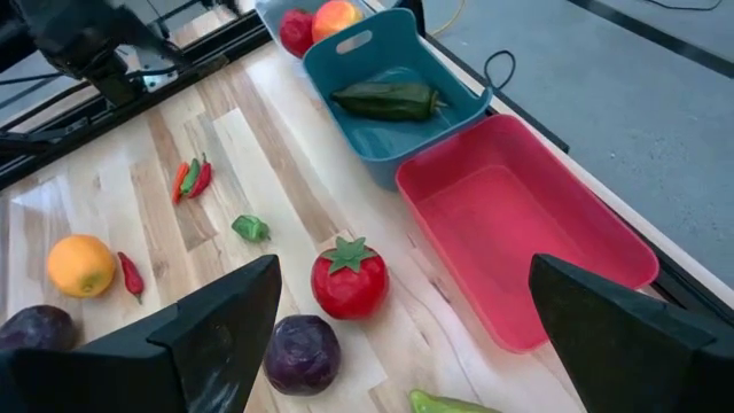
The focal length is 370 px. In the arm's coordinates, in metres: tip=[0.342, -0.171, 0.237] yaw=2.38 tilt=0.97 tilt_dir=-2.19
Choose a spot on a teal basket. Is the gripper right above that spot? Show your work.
Teal basket: pixel (396, 140)
Where the gripper would land: (443, 392)
Gap right in the picture ≈ -0.027 m
Gap up in the picture ≈ 0.267 m
Picture right, in the arm's axes = (cos(yaw), sin(yaw)) = (cos(2.38), sin(2.38)) = (-0.724, 0.690)
Picture up, in the arm's axes = (-sin(yaw), cos(yaw)) = (-0.690, -0.724)
Move = gap right · picture right + gap up · picture up = -0.027 · (-0.724, 0.690) + 0.267 · (-0.690, -0.724) = (-0.165, -0.212) m
Target = tip + move = (0.342, -0.171) + (-0.165, -0.212) = (0.177, -0.383) m
Distance to move = √((-0.165)² + (-0.212)²) = 0.269 m
Lined up (within 0.02 m)? 0.269 ≥ 0.02, so no
